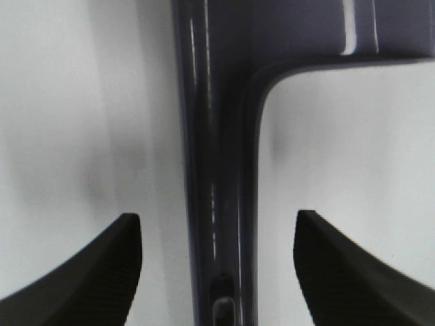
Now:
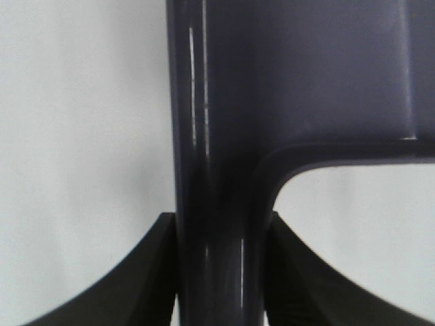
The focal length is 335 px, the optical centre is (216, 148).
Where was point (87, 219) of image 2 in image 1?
[62, 167]
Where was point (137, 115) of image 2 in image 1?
[123, 24]
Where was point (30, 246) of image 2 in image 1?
out of view
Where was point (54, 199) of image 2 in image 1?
[16, 141]
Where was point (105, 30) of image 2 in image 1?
out of view
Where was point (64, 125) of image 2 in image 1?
[19, 36]
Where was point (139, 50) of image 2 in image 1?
out of view
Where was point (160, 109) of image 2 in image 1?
[156, 15]
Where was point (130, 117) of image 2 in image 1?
[112, 26]
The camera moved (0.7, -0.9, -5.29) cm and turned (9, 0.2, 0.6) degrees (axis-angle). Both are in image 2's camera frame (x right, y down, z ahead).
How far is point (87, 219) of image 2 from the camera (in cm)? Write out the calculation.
Match in image 1: (62, 167)
Lens distortion: small
With the camera's turn undone = (62, 167) rotated by (-9, -0.2, -0.6) degrees = (58, 222)
Shift in x = 58 - 87 = -29 px
Pixels from centre = 58 - 216 = -158 px
Depth = (focal length * move right - pixels from centre * move ahead) / shift = (335 * 0.7 - (-158) * (-5.29)) / (-29) = (234.5 - 835.82) / (-29) = -601.32 / (-29) = 20.7 cm
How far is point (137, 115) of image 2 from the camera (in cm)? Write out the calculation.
Match in image 1: (123, 24)
Lens distortion: small
With the camera's turn undone = (123, 24) rotated by (-9, -0.2, -0.6) degrees = (125, 82)
Shift in y = 82 - 115 = -33 px
Pixels from centre = 82 - 148 = -66 px
Depth = (focal length * move down - pixels from centre * move ahead) / shift = (335 * (-0.9) - (-66) * (-5.29)) / (-33) = (-301.5 - 349.14) / (-33) = -650.64 / (-33) = 19.7 cm
